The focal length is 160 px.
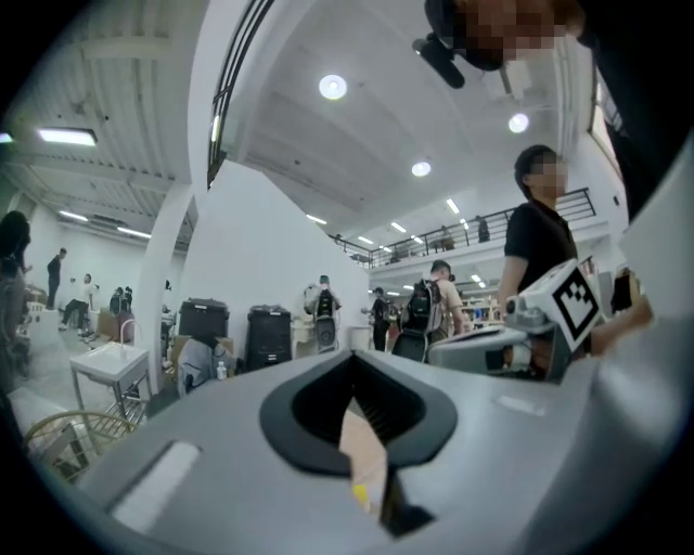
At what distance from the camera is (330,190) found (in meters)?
6.423

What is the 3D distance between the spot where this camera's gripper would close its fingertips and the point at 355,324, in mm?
3957

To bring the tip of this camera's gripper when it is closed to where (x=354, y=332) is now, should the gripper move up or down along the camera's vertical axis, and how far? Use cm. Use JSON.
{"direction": "down", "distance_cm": 130.6}

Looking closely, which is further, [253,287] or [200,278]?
[253,287]

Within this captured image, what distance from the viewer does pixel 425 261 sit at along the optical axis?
508.1 centimetres

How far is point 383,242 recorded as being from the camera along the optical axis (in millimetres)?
9975

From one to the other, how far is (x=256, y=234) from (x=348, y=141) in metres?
4.088

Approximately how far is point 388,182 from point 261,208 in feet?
16.013

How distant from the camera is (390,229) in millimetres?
8780

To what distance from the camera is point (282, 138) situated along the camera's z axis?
4119mm

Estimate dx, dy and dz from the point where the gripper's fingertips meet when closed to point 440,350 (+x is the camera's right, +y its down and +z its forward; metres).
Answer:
(0.091, 0.036, 0.044)

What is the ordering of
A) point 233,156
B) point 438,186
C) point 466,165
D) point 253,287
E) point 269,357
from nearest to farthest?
point 269,357
point 253,287
point 233,156
point 466,165
point 438,186

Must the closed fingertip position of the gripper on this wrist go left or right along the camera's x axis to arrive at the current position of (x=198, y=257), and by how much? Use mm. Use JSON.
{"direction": "left", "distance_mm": 2302}

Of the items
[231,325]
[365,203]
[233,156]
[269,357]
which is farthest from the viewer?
[365,203]

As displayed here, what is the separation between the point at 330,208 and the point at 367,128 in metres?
4.191

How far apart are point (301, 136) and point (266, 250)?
4051 mm

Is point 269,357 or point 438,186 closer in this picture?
point 269,357

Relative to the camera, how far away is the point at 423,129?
3.570m

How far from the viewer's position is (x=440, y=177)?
5.021 m

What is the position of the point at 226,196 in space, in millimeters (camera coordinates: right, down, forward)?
(-2172, -1274, 2303)

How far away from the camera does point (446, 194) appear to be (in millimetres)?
5725

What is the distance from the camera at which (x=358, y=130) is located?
392.3 centimetres

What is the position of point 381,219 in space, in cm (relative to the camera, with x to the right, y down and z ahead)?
(156.5, -255.5, 802.9)

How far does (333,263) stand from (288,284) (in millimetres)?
1188

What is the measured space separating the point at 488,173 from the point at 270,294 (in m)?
7.564

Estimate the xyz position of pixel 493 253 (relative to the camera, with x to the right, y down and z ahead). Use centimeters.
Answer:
(373.9, -42.7, 343.3)

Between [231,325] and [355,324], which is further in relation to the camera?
[355,324]
